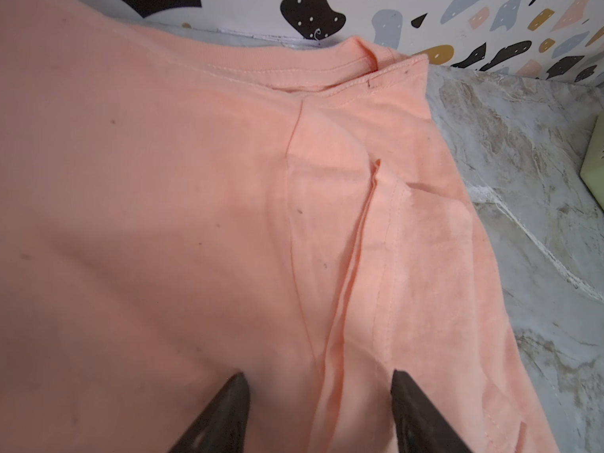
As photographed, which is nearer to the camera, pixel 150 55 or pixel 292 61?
pixel 150 55

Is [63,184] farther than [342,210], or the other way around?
[342,210]

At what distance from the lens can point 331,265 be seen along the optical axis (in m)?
0.120

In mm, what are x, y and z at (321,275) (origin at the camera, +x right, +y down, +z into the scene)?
(9, 21, 117)

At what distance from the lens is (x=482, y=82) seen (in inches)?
9.74

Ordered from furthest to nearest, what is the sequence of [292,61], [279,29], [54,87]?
1. [279,29]
2. [292,61]
3. [54,87]

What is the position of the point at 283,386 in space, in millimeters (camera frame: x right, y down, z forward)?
(-7, 56, 97)

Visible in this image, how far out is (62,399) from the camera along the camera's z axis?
7.8 centimetres

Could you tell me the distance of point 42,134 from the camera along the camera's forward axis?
10.0 cm

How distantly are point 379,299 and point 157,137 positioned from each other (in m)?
0.114

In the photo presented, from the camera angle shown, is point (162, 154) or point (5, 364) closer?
point (5, 364)

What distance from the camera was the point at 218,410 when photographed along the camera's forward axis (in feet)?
0.245

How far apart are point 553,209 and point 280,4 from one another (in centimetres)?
27.4

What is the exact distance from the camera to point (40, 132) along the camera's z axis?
10.0 centimetres

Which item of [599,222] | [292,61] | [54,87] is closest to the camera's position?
[54,87]

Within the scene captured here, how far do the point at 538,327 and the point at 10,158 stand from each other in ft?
0.942

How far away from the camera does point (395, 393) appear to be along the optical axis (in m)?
0.080

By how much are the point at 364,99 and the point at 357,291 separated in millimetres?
114

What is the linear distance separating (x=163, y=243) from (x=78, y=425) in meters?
0.054

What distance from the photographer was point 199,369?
0.301ft

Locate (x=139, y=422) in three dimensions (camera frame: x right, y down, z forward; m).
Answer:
(-0.050, 0.056, 0.082)

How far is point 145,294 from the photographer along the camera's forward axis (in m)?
0.094

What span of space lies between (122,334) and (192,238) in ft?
0.119
